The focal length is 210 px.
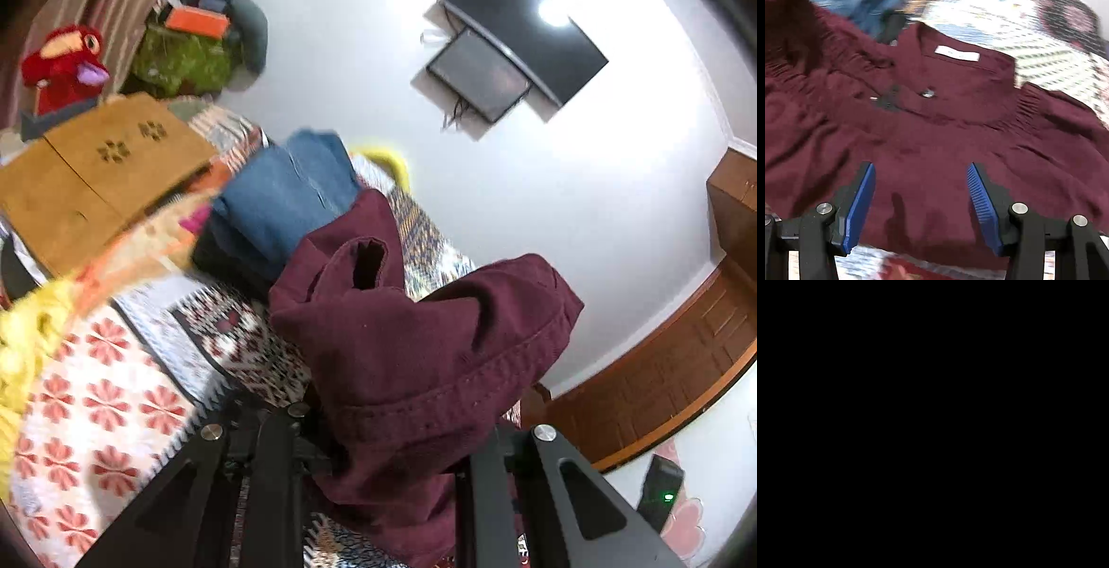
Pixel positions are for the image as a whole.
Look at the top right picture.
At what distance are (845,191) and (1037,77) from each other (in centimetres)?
39.8

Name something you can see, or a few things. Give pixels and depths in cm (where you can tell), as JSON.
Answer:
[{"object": "shirt", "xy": [926, 135]}, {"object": "patterned bedspread", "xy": [1047, 31], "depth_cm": 43.7}]

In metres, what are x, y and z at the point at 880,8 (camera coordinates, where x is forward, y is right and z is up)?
(0.336, -0.102, 0.244)

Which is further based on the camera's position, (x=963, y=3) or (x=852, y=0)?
(x=963, y=3)

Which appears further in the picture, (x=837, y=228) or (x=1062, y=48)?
(x=1062, y=48)

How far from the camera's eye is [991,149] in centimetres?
25.3

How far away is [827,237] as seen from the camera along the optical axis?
63 millimetres

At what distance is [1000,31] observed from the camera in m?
0.42

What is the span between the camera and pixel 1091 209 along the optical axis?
198 millimetres

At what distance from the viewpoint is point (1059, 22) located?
0.44m

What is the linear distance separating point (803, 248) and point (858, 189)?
1.50 inches

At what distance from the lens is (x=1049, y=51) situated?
410mm

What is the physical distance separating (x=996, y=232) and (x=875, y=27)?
0.36 metres

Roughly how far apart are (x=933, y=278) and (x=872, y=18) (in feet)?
1.26

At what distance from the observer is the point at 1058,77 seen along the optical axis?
1.260 ft

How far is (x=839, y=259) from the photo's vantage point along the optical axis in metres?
0.18

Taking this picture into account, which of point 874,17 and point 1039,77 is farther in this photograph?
point 1039,77

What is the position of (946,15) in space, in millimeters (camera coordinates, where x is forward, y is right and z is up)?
(439, 26, 288)
